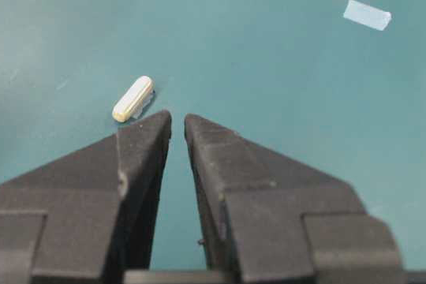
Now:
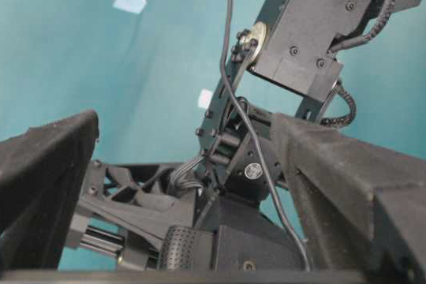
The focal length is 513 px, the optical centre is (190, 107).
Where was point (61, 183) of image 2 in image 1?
on the gripper
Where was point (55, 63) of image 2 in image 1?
[260, 87]
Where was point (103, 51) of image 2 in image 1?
[335, 78]
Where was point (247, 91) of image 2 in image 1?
out of view
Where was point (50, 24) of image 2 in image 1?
[251, 30]
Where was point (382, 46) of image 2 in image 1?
out of view
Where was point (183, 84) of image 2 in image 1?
out of view
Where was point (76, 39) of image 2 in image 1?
[291, 55]
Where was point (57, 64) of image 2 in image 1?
[264, 88]
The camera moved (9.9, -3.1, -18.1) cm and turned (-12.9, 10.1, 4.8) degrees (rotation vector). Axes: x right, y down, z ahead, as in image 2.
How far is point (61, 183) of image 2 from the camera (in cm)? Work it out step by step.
In image 1: it moves with the camera, so can't triangulate
Depth ≈ 13.2 cm
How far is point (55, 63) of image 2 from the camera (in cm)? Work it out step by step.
In image 1: (260, 87)
Lens distortion: small
Without the rotation = (260, 87) rotated by (12.9, -10.1, -4.8) degrees = (163, -33)
Shift in x = 163 − 55 = 108 px
Pixels from centre = 163 − 190 = -27 px
Depth = (focal length × move right − pixels from centre × move ahead) ÷ shift = (513 × 9.9 − (-27) × (-18.1)) ÷ 108 = (5078.7 − 488.7) ÷ 108 = 4590 ÷ 108 = 42.5 cm
